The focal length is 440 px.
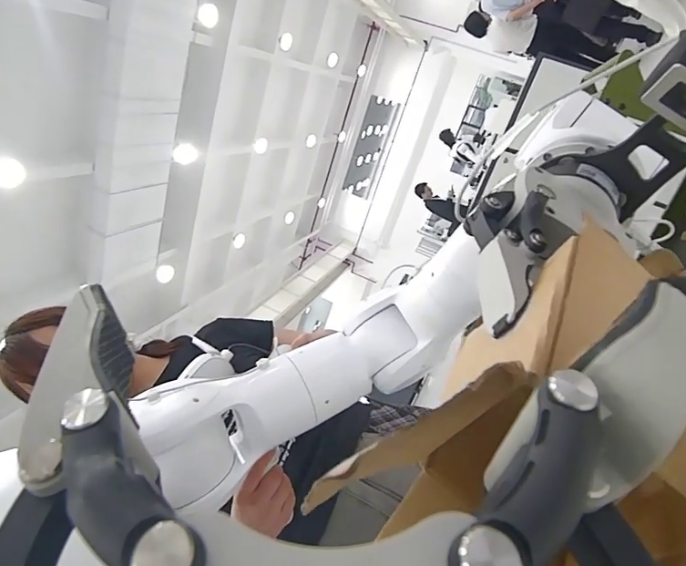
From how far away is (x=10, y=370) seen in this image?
0.718 metres

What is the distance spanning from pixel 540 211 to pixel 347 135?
22.279 feet

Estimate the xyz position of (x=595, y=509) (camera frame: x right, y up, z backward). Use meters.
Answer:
(0.047, -0.043, -0.081)

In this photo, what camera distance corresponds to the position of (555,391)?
0.077m

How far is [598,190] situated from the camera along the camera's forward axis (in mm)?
239

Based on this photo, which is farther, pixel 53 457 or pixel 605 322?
pixel 605 322

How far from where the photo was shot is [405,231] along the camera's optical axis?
21.464 feet

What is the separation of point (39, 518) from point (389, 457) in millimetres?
85

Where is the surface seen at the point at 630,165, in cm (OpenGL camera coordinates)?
(16.8, 6.8, -24.4)

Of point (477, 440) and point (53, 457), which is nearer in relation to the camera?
point (53, 457)

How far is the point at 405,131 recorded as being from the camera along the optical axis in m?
6.217

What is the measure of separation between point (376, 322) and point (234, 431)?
0.193 m

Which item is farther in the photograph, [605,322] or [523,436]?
[605,322]

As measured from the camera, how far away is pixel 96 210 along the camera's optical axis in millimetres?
4040

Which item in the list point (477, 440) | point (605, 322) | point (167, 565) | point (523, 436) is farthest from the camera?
point (477, 440)

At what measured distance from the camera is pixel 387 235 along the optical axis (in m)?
6.684

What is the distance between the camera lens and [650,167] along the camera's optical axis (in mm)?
247

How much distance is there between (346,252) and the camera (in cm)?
690.3

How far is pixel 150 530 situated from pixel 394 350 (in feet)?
1.475

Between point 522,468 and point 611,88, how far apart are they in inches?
32.06

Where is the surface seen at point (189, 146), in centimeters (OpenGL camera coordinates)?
(-163.6, 142.4, -446.3)

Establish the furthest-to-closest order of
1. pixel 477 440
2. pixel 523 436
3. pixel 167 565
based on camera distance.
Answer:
pixel 477 440 → pixel 523 436 → pixel 167 565

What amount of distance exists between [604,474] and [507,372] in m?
0.046
